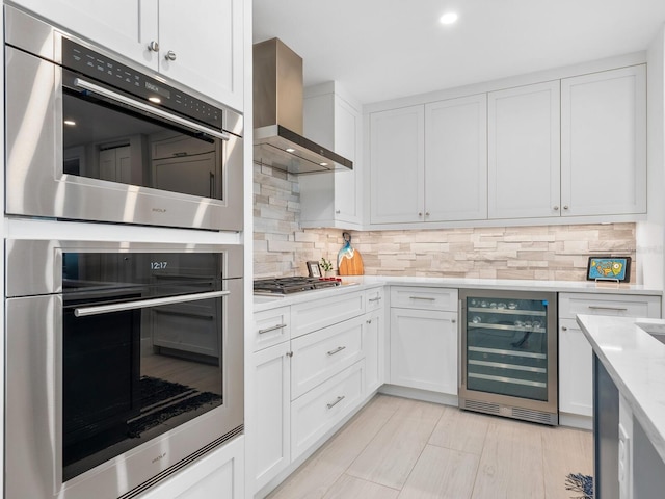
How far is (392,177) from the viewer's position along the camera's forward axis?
3414mm

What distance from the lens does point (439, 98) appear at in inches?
127

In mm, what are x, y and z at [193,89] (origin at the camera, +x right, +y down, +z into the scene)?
(-446, -512, 1275)

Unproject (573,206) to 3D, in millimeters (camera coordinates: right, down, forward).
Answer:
(1703, -305, 2811)

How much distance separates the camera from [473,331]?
2818mm

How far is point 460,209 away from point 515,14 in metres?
1.38

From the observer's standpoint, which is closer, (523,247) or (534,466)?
(534,466)

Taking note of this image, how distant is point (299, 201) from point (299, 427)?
5.76 ft

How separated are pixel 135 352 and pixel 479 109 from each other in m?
2.94

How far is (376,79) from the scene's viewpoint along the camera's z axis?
302 centimetres

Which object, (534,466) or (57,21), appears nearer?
(57,21)

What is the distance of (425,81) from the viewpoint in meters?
3.06

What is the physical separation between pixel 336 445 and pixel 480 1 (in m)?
2.58

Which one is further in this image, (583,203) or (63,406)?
(583,203)

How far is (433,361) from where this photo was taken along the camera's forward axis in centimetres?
291

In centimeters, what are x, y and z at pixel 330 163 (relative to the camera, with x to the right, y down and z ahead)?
(-1, -59, 275)

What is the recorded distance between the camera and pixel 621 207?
8.76 feet

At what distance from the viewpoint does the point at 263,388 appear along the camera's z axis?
1.76 metres

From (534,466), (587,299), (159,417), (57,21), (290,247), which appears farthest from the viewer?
(290,247)

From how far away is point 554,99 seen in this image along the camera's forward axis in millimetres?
2865

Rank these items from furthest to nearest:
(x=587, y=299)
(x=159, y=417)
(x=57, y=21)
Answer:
(x=587, y=299) → (x=159, y=417) → (x=57, y=21)

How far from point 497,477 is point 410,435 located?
1.86 ft

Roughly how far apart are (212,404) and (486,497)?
1376 millimetres
